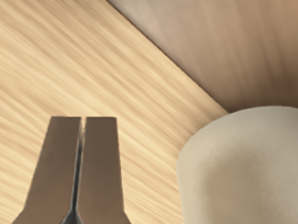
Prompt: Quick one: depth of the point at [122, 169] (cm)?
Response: Roughly 19.3 cm from the viewpoint.

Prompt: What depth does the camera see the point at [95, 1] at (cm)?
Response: It's roughly 12.9 cm from the lens.

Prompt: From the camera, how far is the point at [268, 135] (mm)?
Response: I'd say 159 mm.

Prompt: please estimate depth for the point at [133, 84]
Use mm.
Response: 157 mm.

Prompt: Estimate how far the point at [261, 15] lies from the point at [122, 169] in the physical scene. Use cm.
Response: Roughly 9.8 cm.

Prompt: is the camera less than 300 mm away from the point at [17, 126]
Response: yes

